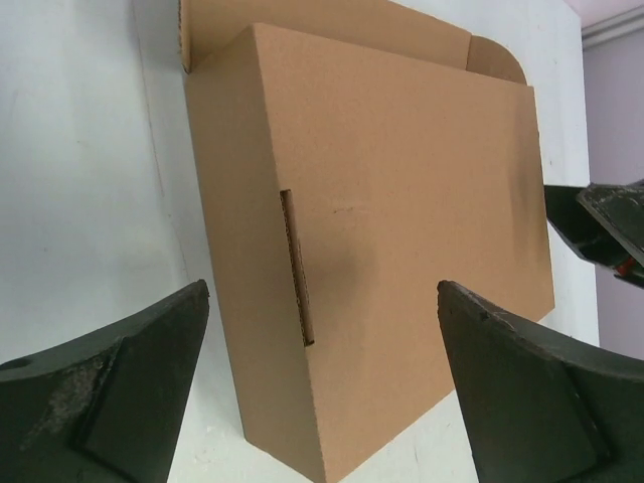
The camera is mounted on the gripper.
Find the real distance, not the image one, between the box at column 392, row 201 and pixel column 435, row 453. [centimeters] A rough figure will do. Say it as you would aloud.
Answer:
twenty-three centimetres
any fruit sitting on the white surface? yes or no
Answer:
No, no fruit there.
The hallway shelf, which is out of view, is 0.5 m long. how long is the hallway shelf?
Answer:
0.5 m
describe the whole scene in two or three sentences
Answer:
A brown cardboard box with a slot along one edge sits on a white surface, with its flaps at the far side. Two dark gripper fingers reach in from the bottom of the view. Another dark object pokes in from the right, in front of a pale purplish background.
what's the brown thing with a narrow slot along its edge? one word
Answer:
Box
